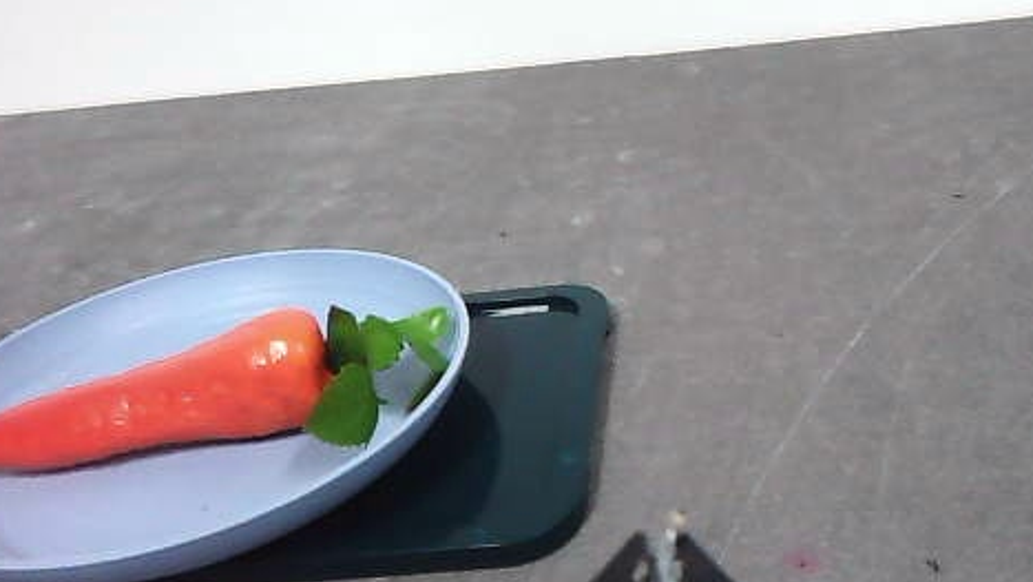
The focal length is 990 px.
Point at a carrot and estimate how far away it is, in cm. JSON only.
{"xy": [251, 381], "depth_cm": 34.0}
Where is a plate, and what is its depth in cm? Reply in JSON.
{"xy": [133, 518], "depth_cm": 33.8}
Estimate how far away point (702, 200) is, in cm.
52.3
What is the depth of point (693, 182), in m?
0.544
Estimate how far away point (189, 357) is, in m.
0.351
